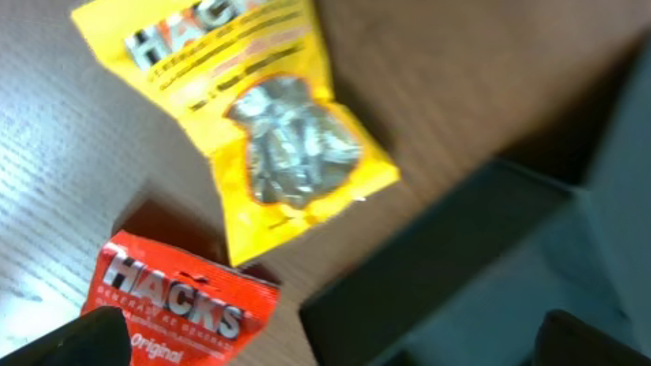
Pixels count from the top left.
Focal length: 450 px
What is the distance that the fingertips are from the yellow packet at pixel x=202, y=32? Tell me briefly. About 17.0 cm straight-line.
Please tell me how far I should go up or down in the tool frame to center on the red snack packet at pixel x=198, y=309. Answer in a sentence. The gripper should go 11.9 cm down.
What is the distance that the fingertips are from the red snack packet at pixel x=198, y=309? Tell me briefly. About 19.6 cm straight-line.
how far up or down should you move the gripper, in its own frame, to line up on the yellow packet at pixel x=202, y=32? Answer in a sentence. Go 4.0 cm up.
